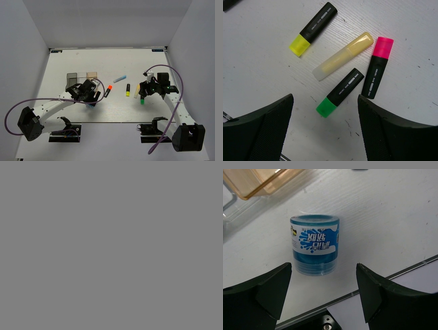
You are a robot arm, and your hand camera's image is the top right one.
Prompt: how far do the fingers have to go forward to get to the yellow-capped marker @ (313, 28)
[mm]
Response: 130 mm

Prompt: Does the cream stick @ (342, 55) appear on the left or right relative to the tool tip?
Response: right

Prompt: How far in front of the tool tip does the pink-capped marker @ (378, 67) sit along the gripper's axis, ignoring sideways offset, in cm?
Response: 7.6 cm

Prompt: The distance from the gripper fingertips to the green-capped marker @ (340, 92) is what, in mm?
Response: 84 mm

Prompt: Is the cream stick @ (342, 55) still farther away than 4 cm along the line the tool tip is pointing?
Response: yes

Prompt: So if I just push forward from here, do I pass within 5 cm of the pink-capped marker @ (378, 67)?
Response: no

